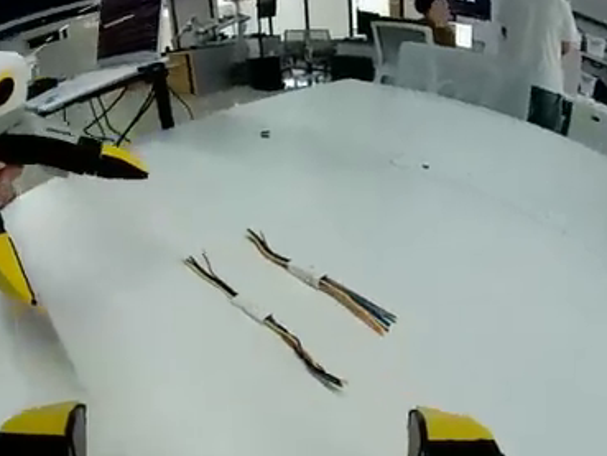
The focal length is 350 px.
Query: is the point at (211, 395) nearer to camera compared to the point at (410, 333)
Yes or no?
Result: yes
Query: Could you estimate how far the point at (310, 5) is from the camera?
Result: 506.6cm
Query: Which object lies further away from the lens, the point at (139, 425) or the point at (515, 275)?
Result: the point at (515, 275)
Query: Is the point at (92, 167) at less than 55cm from the camera? Yes or no?
Result: yes
Query: Quick check: how far is the point at (479, 435) from the point at (211, 395)?
Result: 15.9cm
